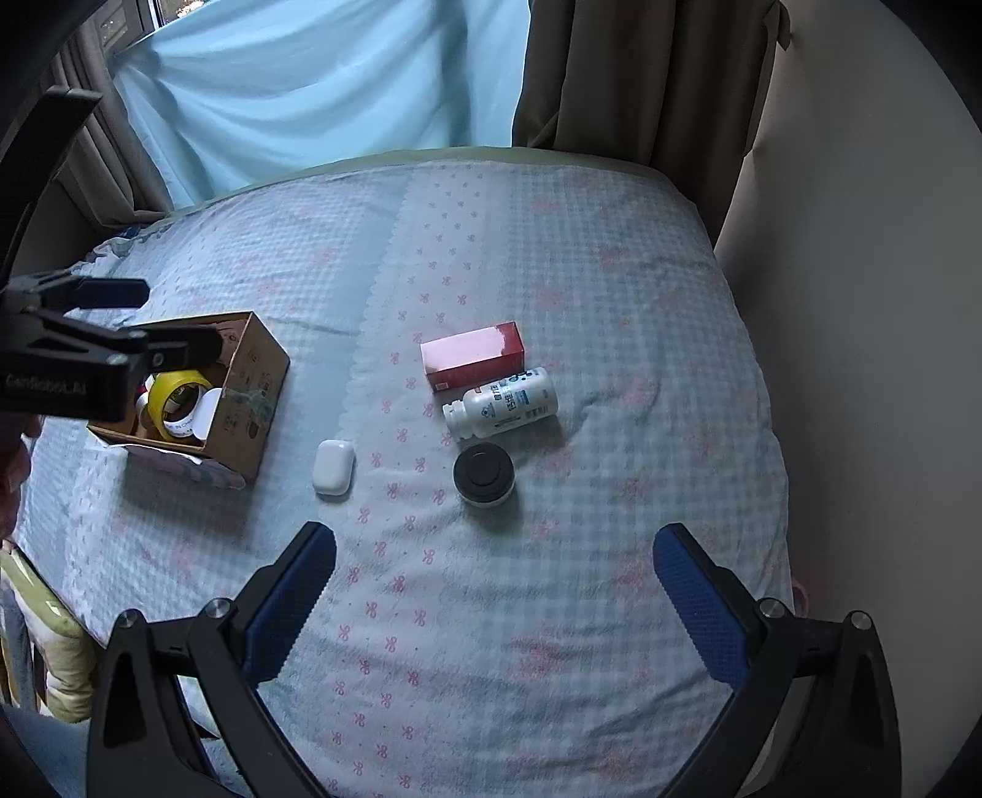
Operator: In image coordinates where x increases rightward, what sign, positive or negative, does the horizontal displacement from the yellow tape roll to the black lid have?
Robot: Positive.
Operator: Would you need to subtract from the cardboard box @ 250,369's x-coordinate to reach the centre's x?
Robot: No.
